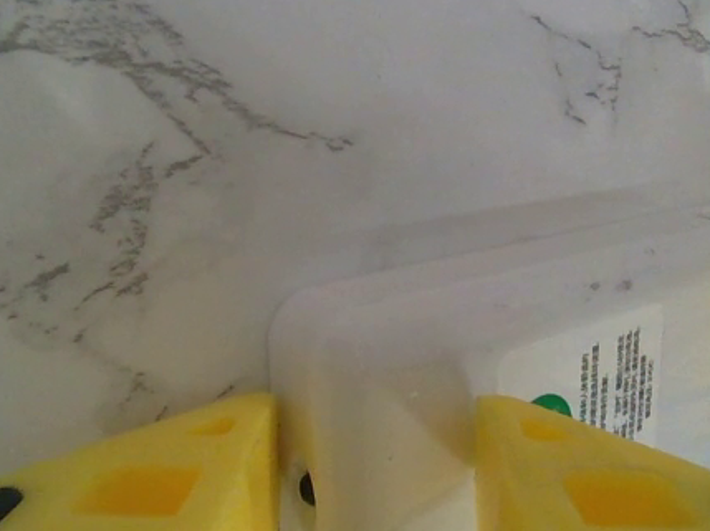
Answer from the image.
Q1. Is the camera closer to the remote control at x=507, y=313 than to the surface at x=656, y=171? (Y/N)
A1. Y

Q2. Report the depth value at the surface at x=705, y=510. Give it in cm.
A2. The surface at x=705, y=510 lies at roughly 6.3 centimeters from the camera.

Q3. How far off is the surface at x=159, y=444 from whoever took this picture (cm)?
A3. Measured from the camera, the surface at x=159, y=444 is 7.7 centimeters away.

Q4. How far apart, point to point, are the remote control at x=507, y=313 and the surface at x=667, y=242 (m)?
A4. Measured in 3D, the distance from the remote control at x=507, y=313 to the surface at x=667, y=242 is 0.044 meters.

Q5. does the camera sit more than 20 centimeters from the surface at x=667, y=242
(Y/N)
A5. N

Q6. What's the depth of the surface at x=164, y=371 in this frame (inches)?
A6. Relative to the camera, the surface at x=164, y=371 sits at a depth of 3.4 inches.

